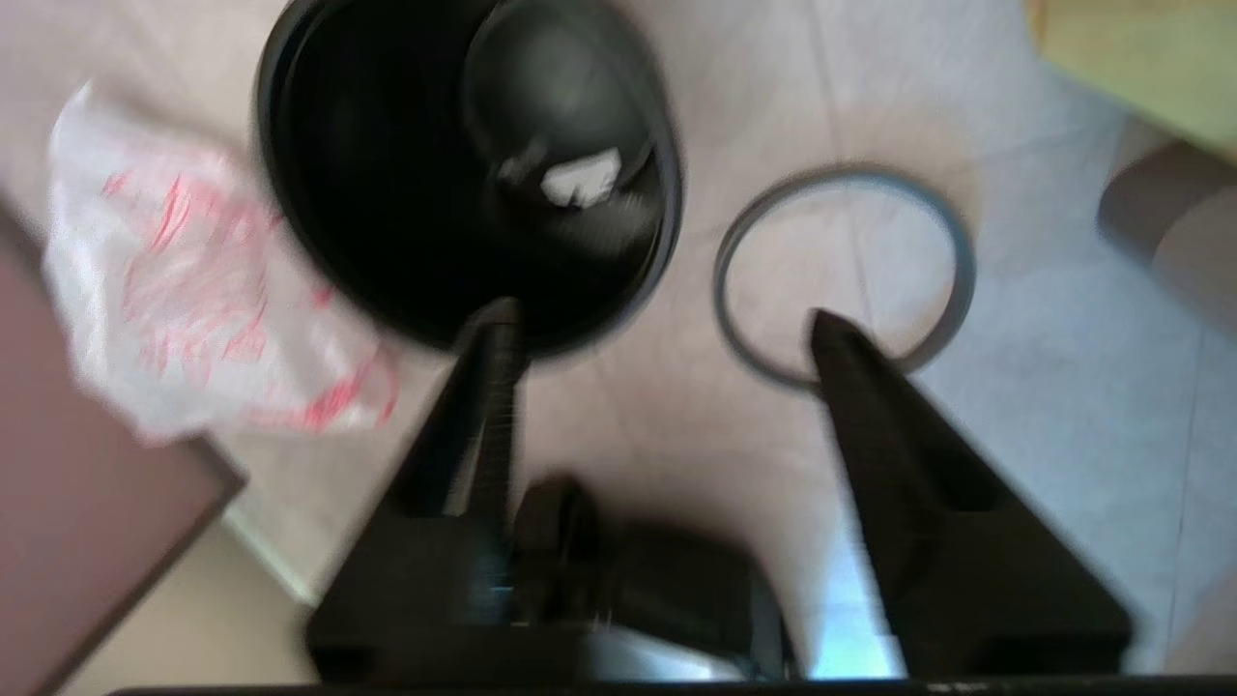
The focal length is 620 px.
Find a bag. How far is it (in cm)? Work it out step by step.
Pixel: (220, 341)
Edges: (53, 132), (286, 430)
Span in pixels = sqrt((286 - 53)**2 + (430 - 132)**2) = 378 px
Actual span ~ 35.5 cm
Distance = focal length * actual span / span in pixels = 620 * 35.5 / 378 = 58.2 cm
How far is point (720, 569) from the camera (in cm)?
79.3
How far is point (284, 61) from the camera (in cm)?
34.7
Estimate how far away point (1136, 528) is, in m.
0.725
